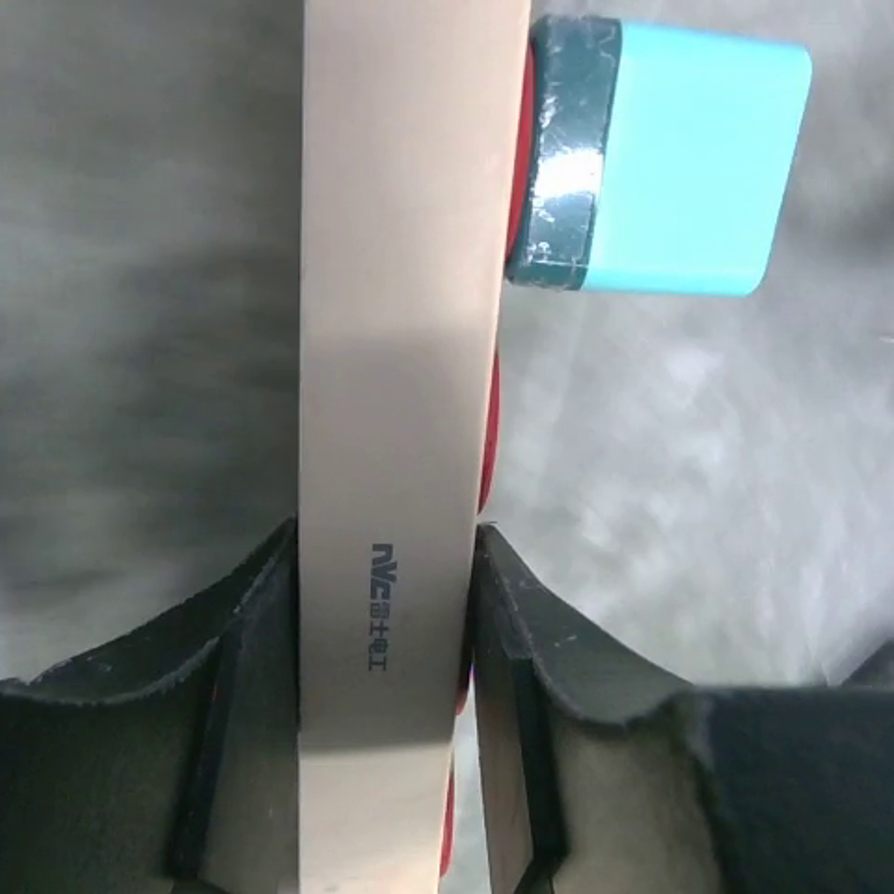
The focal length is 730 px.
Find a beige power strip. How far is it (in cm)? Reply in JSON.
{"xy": [410, 82], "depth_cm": 9.2}
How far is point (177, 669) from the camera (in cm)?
7.3
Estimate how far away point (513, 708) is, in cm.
7.1
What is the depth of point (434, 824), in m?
0.138
